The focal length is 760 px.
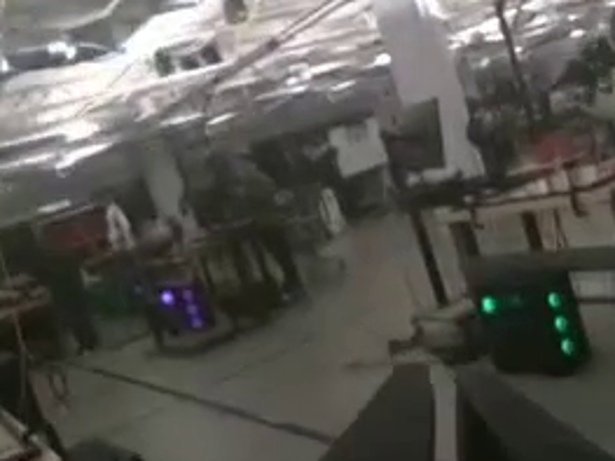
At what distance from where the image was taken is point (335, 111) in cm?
467.1

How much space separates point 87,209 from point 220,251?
0.86 meters

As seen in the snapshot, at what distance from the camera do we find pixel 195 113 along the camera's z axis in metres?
4.90

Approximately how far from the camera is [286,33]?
4723mm

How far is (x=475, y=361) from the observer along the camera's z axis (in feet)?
13.27

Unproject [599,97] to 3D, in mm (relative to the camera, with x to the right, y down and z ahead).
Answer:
(1565, -711, 3990)

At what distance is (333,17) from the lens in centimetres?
463.0

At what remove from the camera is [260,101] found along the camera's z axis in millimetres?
4802

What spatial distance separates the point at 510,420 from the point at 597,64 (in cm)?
430.8

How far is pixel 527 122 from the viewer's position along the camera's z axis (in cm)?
415.5

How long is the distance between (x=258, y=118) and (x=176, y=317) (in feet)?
4.48

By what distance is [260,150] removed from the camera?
4.82 meters

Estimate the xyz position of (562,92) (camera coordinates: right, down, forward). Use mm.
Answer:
(1390, -749, 4079)

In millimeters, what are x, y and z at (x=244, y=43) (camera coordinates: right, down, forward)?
(-381, -1151, 4783)

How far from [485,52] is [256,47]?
1413 mm

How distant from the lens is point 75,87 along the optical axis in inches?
188.40

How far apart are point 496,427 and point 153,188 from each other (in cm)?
492.1

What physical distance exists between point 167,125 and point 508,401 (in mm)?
4958
